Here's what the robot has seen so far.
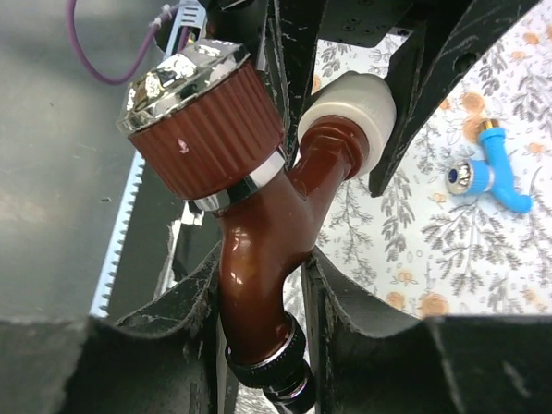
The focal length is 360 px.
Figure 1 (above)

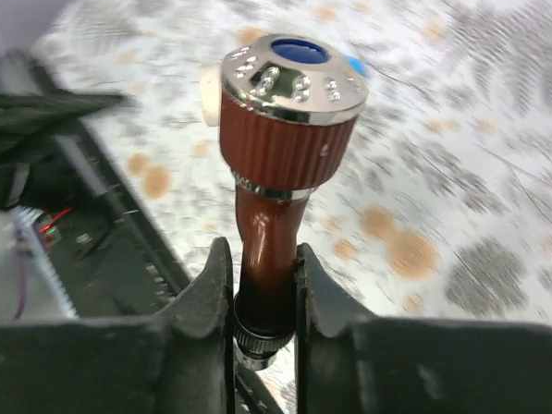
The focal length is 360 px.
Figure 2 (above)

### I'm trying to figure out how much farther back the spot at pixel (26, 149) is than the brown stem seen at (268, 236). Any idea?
The gap is 10 centimeters.

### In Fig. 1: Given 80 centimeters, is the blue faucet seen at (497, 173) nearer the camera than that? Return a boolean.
true

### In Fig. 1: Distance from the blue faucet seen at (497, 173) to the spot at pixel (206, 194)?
Looks like 39 centimeters.

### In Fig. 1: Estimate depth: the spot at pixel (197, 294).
Around 9 centimeters.

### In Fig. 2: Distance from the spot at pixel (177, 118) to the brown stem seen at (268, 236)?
Just about 36 centimeters.

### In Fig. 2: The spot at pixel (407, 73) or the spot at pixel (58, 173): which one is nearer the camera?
The spot at pixel (407, 73) is nearer the lens.

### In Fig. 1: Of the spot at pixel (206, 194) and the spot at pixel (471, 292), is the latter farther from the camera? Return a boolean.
true

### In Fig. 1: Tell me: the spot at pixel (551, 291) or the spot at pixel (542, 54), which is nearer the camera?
The spot at pixel (551, 291), by the look of it.

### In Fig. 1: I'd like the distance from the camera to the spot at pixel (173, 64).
9 centimeters from the camera.

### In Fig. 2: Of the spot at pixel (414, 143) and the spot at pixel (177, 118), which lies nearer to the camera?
The spot at pixel (414, 143), it seems.

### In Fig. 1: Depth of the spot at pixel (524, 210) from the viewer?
Somewhere near 38 centimeters.

